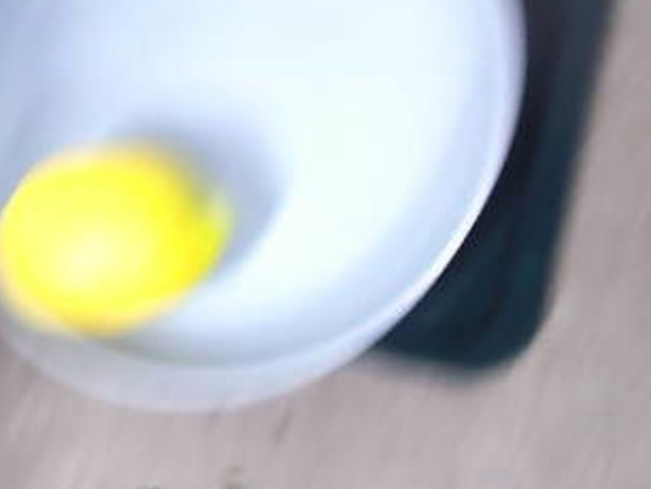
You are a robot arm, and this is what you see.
Input: What would you say the width of the lemon is? Give it in millimetres.
Output: Something like 74 millimeters.
